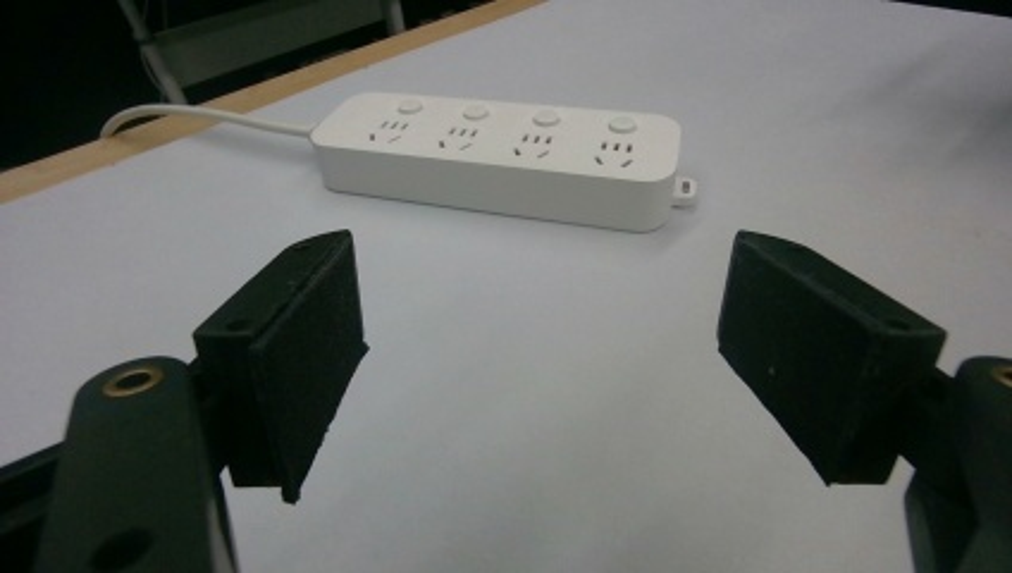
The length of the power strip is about 20 cm.
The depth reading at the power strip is 26 cm.
